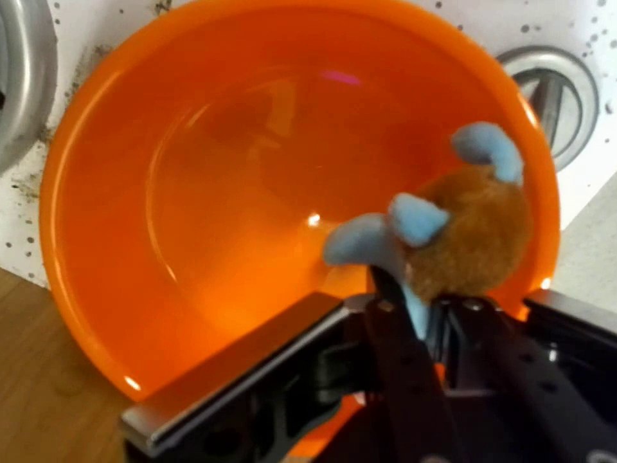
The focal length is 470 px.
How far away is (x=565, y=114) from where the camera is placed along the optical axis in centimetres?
18.6

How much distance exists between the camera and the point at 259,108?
7.29 inches

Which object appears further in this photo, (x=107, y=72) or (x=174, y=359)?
(x=174, y=359)

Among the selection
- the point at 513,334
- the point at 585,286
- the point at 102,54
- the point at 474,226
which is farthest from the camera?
the point at 585,286

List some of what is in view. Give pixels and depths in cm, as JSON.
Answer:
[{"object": "round knob", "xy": [580, 96], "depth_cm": 18.3}, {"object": "orange bowl", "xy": [252, 179], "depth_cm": 19.7}, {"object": "black-coiled burner", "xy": [20, 96], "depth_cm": 17.3}, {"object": "soft toy", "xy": [477, 238], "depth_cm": 13.5}]

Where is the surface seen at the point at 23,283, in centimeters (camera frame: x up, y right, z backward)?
(-2.3, -12.6, -21.5)

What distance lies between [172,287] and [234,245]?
0.033 metres

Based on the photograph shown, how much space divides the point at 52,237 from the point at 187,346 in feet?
0.234

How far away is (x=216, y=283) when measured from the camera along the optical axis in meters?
0.213

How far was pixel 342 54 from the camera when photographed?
165 millimetres

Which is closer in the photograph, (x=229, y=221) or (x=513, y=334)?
(x=513, y=334)

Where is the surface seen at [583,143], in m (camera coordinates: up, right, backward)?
(0.036, 0.114, -0.190)

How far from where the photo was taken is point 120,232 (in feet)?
0.619

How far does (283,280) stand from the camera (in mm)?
214

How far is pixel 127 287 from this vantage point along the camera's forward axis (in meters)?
0.192

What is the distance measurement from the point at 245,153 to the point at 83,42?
0.072 meters

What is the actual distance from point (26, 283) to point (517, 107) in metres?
0.213

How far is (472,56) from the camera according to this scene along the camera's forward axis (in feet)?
0.460
